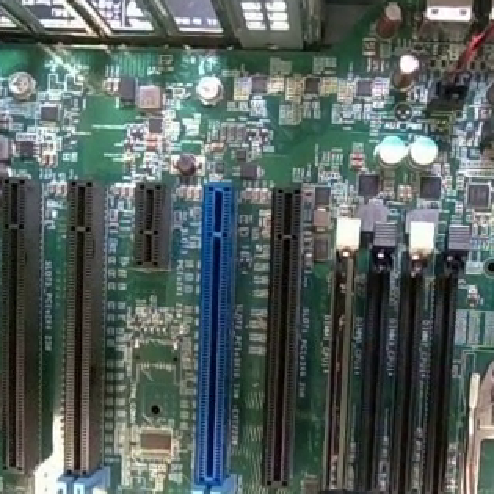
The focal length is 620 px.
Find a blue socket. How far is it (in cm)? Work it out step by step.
Pixel: (215, 328)
Endpoints: (211, 485), (220, 182)
Span in the image = √((220 − 211)² + (485 − 182)²) = 303 px
True span ≈ 8.9 cm
Depth = focal length × true span / span in the image = 620 × 8.9 / 303 = 18.2 cm
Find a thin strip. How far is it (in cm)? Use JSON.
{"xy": [341, 359], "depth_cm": 18.8}
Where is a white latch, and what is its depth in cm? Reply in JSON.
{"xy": [347, 237], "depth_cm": 16.8}
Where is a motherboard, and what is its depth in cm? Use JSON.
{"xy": [152, 405], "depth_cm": 19.3}
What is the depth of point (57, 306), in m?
0.192
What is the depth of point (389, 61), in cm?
18.4
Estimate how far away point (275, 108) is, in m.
0.186
